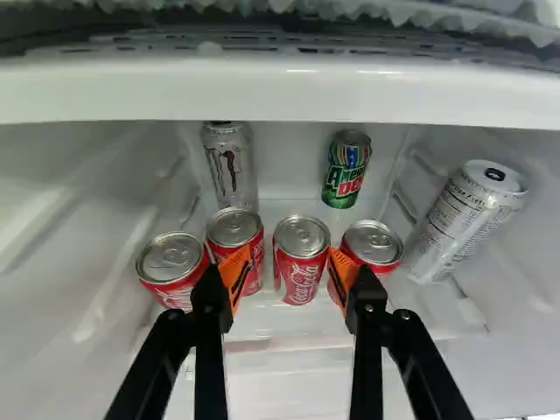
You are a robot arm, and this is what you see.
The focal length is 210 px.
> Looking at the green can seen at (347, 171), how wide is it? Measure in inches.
2.3 in
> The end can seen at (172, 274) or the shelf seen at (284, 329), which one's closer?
the end can
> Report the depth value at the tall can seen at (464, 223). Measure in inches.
8.0 in
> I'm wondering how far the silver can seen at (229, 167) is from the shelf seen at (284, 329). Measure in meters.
0.210 m
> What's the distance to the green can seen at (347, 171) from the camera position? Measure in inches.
12.6 in
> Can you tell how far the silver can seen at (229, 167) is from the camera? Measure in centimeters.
27.3 cm
